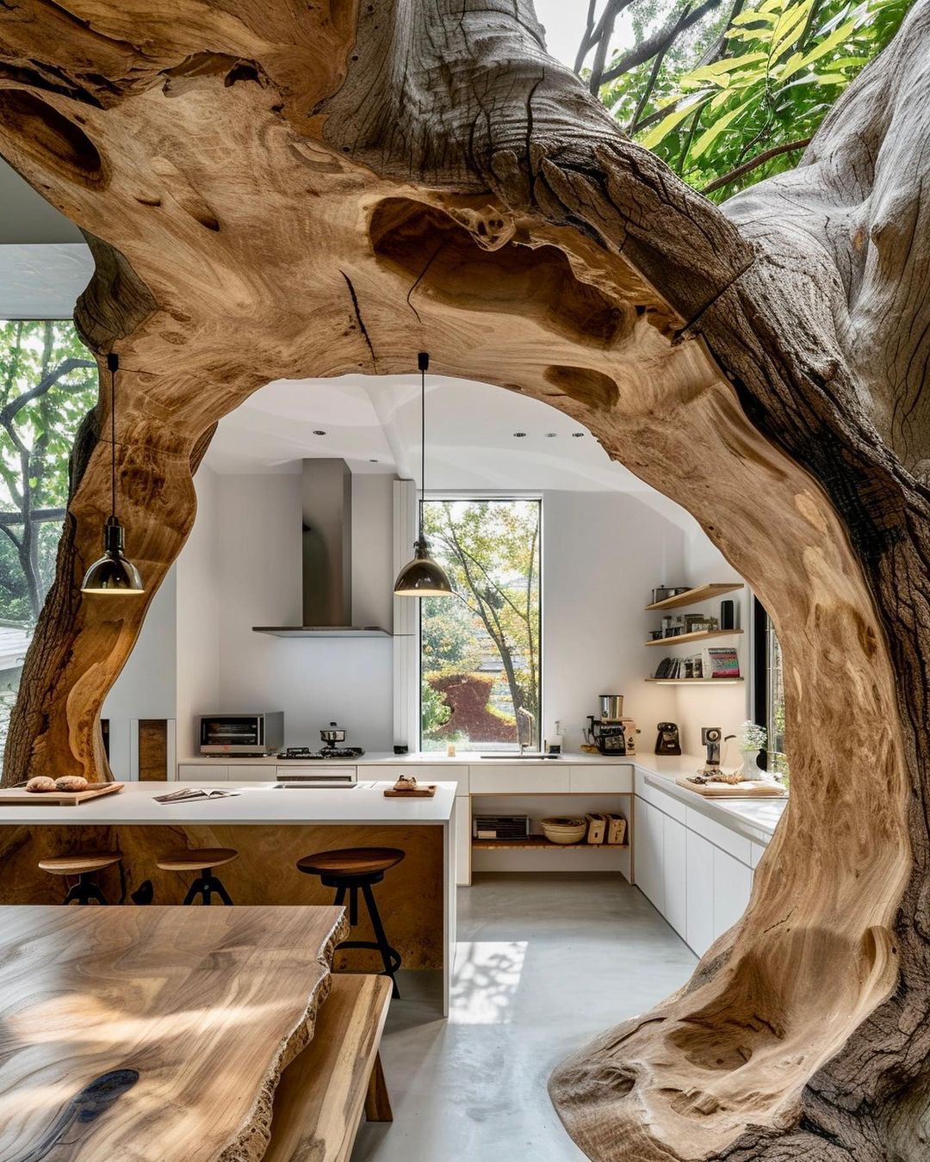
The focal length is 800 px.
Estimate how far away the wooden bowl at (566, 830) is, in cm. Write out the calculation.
Endpoints: (542, 831), (586, 832)
Real size ≈ 29.7 cm
Apparent size = sqrt((586 - 542)^2 + (832 - 831)^2) = 44 px
Distance from the camera = focal length * real size / apparent size = 800 * 29.7 / 44 = 540.0 cm
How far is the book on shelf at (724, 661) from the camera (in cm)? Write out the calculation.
Endpoints: (703, 663), (739, 663)
Real size ≈ 21.3 cm
Apparent size = 739 - 703 = 36 px
Distance from the camera = focal length * real size / apparent size = 800 * 21.3 / 36 = 473.3 cm
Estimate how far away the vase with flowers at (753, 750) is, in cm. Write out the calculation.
Endpoints: (750, 720), (750, 781)
Real size ≈ 30.6 cm
Apparent size = 781 - 720 = 61 px
Distance from the camera = focal length * real size / apparent size = 800 * 30.6 / 61 = 401.3 cm
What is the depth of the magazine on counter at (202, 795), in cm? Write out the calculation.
Endpoints: (154, 798), (238, 791)
Real size ≈ 39.2 cm
Apparent size = sqrt((238 - 154)^2 + (798 - 791)^2) = 84 px
Distance from the camera = focal length * real size / apparent size = 800 * 39.2 / 84 = 373.3 cm
